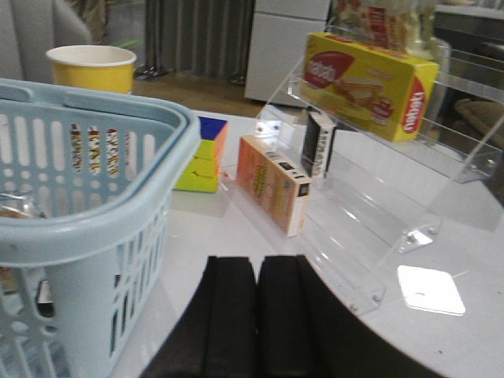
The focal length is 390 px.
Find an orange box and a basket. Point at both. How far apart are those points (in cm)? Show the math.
Orange box: pixel (376, 87), depth: about 45.6 cm
Basket: pixel (100, 157), depth: about 40.0 cm
Difference across the image: about 31.4 cm
Depth difference = 45.6 - 40.0 = 5.6 cm
Straight-line distance = sqrt(difference across the image^2 + depth difference^2) = sqrt(31.4^2 + 5.6^2) = 31.9 cm
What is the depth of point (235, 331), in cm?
8.1
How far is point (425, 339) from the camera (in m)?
0.39
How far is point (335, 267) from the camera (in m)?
0.47
